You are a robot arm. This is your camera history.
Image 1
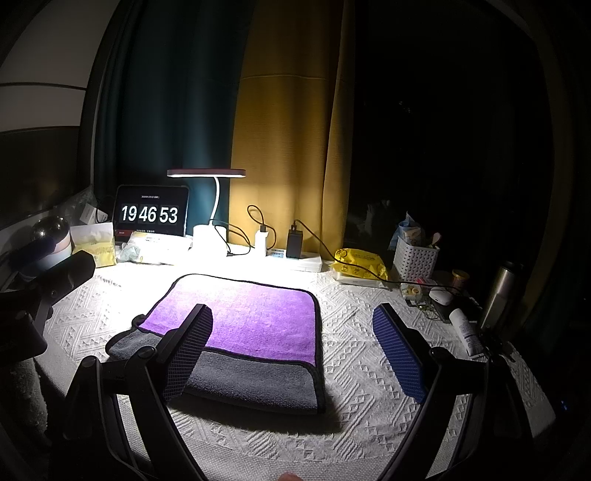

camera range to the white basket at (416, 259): 20.2 inches
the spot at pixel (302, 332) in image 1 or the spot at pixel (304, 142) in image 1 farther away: the spot at pixel (304, 142) in image 1
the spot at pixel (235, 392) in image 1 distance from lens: 8.5 inches
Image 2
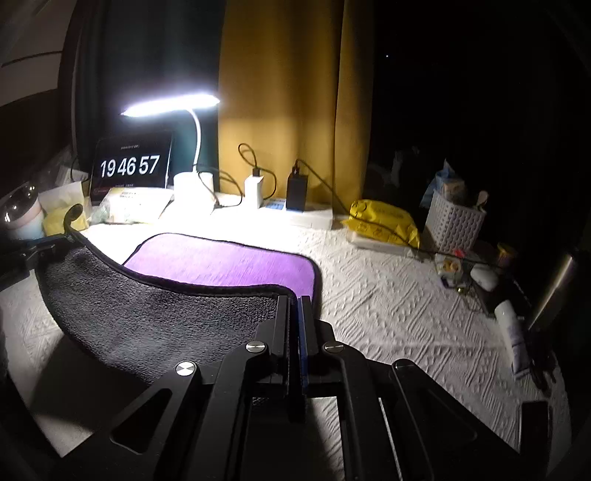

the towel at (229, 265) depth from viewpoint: 12.8 inches
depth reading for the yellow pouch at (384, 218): 14.5 inches
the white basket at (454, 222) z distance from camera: 13.4 inches
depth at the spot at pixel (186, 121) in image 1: 21.4 inches
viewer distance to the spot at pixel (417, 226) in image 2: 18.6 inches
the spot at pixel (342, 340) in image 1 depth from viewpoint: 13.8 inches
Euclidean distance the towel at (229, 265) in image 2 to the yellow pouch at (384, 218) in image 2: 10.4 inches
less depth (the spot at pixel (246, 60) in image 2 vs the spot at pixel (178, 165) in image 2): the spot at pixel (246, 60) in image 2
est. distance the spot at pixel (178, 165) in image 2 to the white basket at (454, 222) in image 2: 24.5 inches
